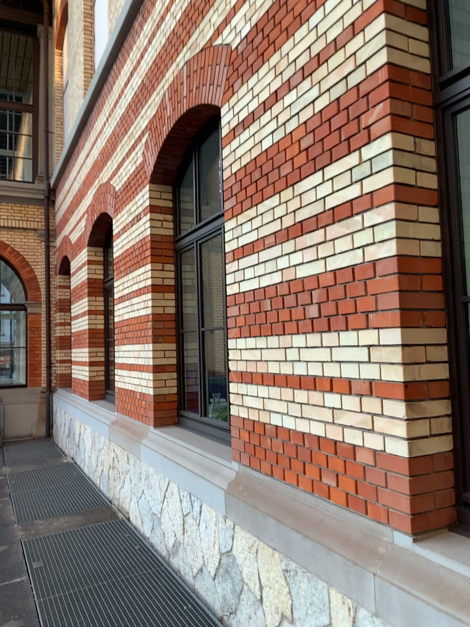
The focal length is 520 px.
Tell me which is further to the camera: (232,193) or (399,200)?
(232,193)

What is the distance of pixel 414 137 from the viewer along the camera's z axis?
2.10 m

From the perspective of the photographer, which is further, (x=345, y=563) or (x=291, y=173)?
(x=291, y=173)

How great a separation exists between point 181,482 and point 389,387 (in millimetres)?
2281

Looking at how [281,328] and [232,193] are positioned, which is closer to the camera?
[281,328]

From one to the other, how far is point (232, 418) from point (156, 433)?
1.47 m

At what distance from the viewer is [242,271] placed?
10.4 feet

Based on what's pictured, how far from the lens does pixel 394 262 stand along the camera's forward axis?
6.78 feet

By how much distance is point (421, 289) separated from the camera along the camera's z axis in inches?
81.6

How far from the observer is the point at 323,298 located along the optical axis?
95.8 inches

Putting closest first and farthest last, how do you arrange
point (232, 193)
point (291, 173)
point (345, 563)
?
point (345, 563)
point (291, 173)
point (232, 193)

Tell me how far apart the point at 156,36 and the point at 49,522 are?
4.64 metres

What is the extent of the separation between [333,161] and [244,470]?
181 cm

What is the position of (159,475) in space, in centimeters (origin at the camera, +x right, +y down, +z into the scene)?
(-62, 140, 430)

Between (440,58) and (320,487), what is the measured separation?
1.97 m

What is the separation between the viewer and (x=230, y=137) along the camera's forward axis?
11.1ft

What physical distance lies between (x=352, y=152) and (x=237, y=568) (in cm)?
236

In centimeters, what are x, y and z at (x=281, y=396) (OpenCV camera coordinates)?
(25, 48, 276)

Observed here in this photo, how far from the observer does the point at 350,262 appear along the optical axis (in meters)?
2.29

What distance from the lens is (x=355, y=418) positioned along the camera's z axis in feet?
7.34

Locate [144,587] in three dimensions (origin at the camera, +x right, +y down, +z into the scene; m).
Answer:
(-0.61, 1.90, 3.51)

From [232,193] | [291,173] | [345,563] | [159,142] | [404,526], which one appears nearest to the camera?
[404,526]

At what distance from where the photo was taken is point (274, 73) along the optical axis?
112 inches
